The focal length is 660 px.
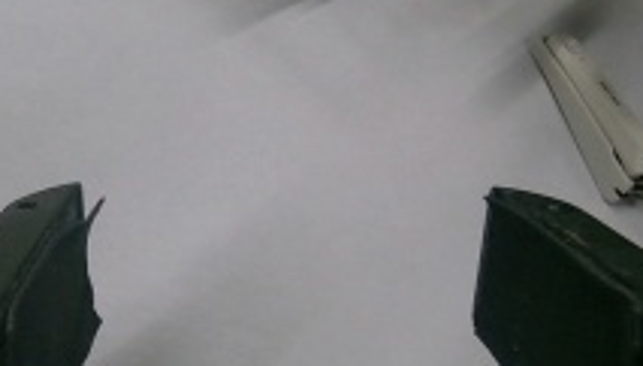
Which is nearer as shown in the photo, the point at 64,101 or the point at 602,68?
the point at 64,101

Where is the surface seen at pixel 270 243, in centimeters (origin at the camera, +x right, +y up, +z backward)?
(-1.3, -1.5, -15.9)

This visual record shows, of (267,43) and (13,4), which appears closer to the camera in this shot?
(13,4)

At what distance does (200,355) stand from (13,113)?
7.6 centimetres

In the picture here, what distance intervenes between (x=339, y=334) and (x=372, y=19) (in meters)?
0.118

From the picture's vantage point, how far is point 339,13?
22.4cm

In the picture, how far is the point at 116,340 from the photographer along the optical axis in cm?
13.0

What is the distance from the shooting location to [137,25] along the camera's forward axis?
18.7cm

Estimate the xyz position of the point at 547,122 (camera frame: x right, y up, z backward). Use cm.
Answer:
(7.2, 1.9, -23.0)

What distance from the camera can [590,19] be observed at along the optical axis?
11.03 inches

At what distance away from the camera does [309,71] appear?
0.202 meters

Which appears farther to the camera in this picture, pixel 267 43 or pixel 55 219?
pixel 267 43

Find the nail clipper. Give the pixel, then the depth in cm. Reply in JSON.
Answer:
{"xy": [602, 119], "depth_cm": 22.2}

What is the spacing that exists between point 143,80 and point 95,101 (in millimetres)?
16

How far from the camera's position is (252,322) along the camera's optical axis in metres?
0.145

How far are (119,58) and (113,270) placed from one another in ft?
0.216

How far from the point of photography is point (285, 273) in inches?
6.14

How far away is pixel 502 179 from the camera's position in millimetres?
205
